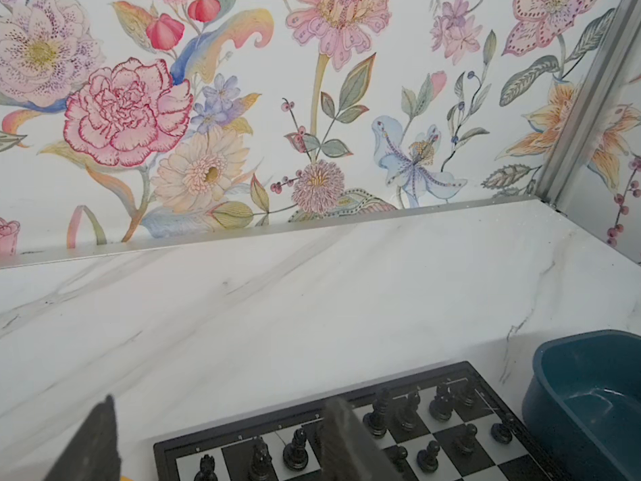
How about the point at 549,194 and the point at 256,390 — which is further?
the point at 549,194

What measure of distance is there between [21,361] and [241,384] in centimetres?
21.2

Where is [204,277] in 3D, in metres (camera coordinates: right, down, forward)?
(-0.144, 0.042, 0.550)

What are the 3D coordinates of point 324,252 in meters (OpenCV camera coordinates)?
(0.000, 0.013, 0.641)

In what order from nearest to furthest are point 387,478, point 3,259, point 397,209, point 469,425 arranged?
point 387,478, point 469,425, point 3,259, point 397,209

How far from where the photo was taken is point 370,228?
0.71m

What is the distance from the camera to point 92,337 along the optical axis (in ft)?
1.46

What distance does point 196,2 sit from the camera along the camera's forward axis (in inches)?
18.85

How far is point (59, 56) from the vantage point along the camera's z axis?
1.427 feet

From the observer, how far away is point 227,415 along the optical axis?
42.5cm

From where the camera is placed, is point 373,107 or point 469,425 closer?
point 469,425

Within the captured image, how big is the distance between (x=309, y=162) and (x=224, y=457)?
0.41 metres

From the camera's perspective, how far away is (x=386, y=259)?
26.01 inches

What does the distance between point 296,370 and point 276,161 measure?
288 millimetres

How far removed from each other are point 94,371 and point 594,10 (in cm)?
84.9

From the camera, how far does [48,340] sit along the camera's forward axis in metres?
0.43

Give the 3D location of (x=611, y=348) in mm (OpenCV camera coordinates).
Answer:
(274, 92, 536)

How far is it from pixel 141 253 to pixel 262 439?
10.86 inches

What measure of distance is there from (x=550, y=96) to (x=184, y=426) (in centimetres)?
75.7

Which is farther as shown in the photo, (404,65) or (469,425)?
(404,65)

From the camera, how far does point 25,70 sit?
42.5cm

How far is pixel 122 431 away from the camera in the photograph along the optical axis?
1.269 ft

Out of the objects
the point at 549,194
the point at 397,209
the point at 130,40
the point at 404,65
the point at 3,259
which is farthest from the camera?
the point at 549,194
